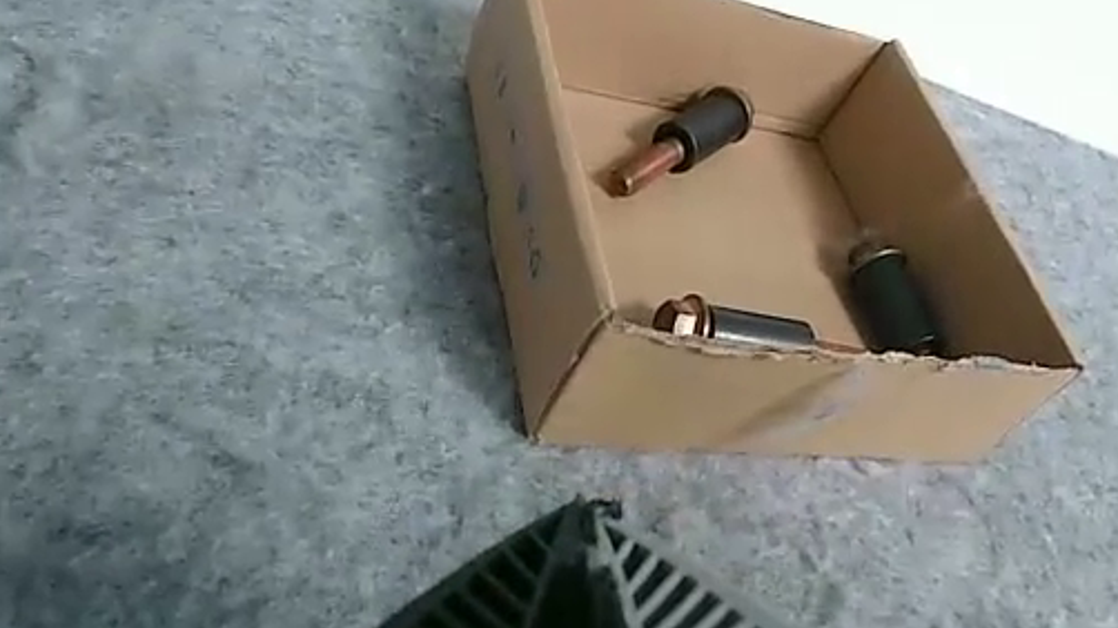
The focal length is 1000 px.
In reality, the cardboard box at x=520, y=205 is 16 centimetres wide.
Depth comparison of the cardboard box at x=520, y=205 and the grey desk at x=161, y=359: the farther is the cardboard box.
